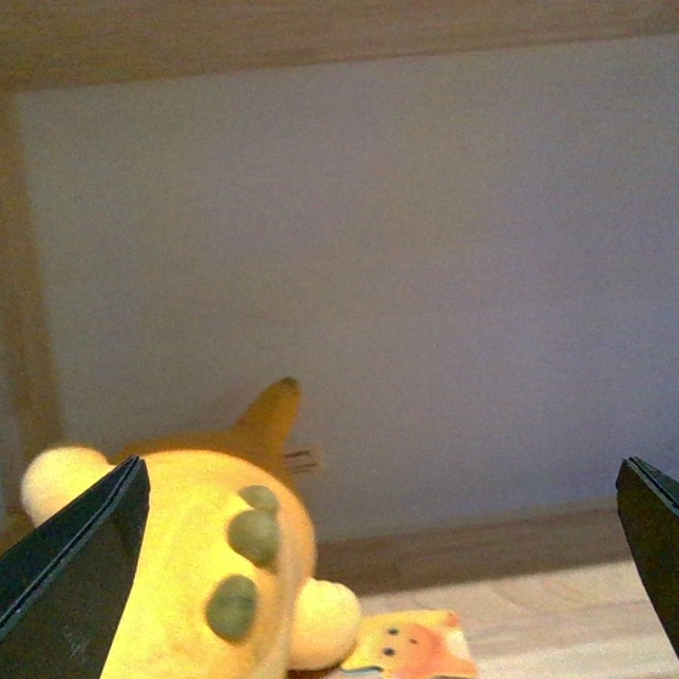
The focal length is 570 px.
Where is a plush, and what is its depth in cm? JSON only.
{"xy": [210, 576], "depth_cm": 21.0}
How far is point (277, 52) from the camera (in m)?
0.403
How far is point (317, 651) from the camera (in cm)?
30.7
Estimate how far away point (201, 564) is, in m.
0.214
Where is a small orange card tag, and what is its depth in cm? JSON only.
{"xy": [417, 651], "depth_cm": 32.9}
